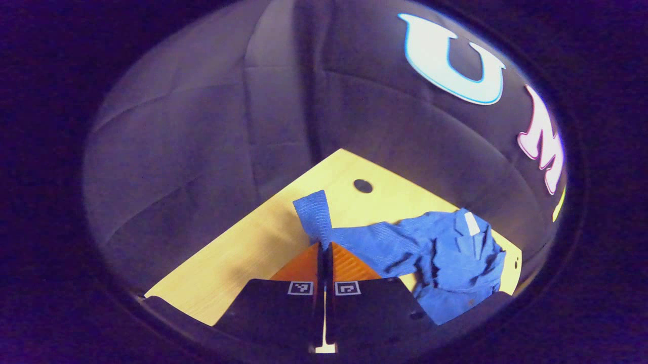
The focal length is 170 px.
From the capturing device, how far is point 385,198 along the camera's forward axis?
0.412 m

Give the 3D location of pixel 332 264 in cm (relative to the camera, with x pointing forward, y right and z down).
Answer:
(10.6, 0.6, 6.4)

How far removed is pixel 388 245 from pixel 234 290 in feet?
0.999

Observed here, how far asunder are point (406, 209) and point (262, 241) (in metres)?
0.360

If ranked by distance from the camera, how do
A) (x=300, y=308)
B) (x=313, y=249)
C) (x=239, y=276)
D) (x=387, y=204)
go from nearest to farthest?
(x=300, y=308), (x=313, y=249), (x=239, y=276), (x=387, y=204)

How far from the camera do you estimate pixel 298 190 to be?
388 millimetres

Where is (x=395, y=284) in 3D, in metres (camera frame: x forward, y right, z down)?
(0.066, 0.038, 0.060)

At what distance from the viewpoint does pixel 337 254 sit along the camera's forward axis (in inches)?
4.75

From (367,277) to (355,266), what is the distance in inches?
0.68

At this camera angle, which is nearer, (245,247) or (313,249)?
(313,249)

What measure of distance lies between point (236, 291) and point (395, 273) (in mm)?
283

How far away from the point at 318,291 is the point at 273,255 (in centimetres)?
22.5

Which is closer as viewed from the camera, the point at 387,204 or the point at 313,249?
the point at 313,249

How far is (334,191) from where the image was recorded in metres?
0.404

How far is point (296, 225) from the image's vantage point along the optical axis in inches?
12.42

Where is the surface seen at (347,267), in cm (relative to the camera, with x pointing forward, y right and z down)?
(10.0, 1.6, 6.4)

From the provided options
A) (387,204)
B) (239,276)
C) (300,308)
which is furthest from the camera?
(387,204)

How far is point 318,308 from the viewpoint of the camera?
5.6cm

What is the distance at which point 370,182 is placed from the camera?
1.461 ft

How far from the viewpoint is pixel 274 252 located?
0.880 feet

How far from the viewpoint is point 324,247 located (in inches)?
5.56

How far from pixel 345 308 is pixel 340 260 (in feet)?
0.192
